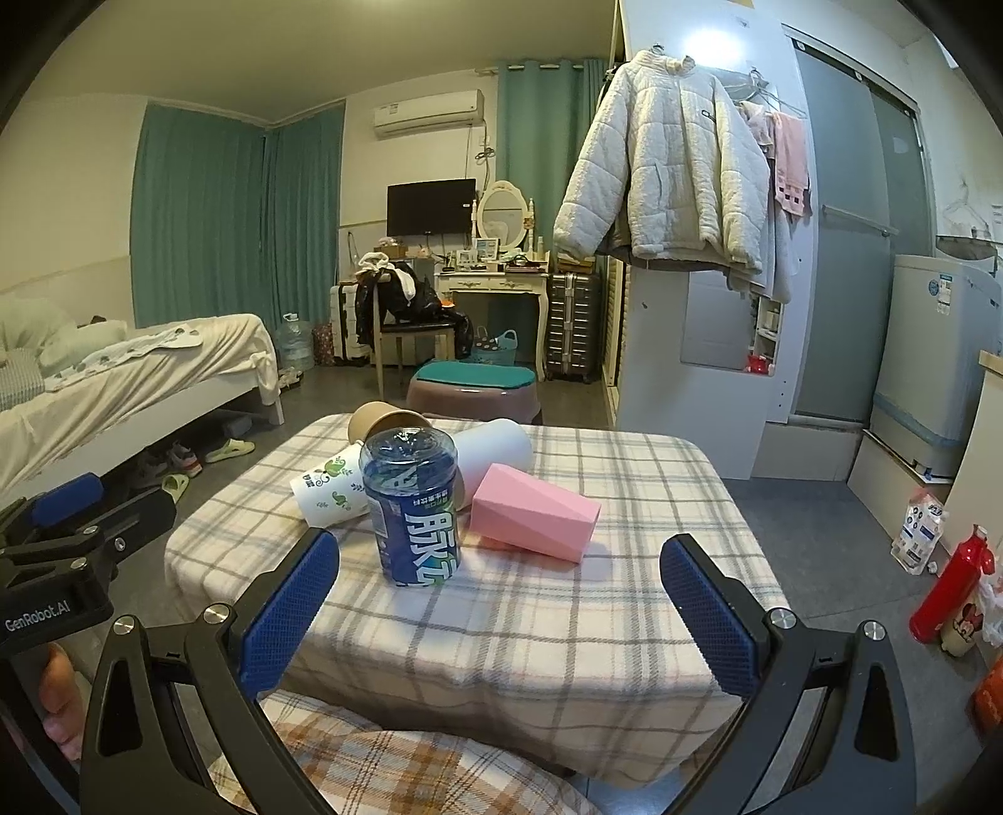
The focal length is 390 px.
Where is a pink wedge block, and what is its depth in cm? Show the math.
Pixel: (531, 513)
Opposite edges: (474, 494), (592, 533)
Apparent span = sqrt((592 - 474)**2 + (533 - 494)**2) = 124 px
Actual span ~ 9.7 cm
Distance from the camera = focal length * actual span / apparent span = 390 * 9.7 / 124 = 30.5 cm
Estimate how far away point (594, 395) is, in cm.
227.3
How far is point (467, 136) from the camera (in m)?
2.378
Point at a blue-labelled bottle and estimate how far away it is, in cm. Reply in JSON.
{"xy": [409, 465], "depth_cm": 25.1}
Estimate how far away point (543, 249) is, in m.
2.566
